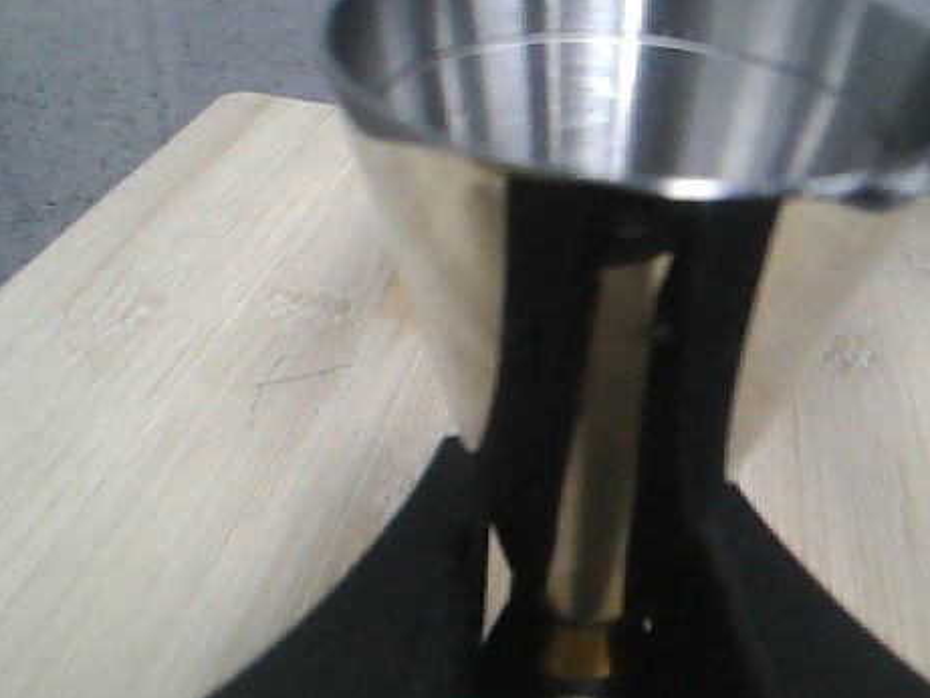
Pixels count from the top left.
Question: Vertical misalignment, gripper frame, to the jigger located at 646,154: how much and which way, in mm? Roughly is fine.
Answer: 47 mm up

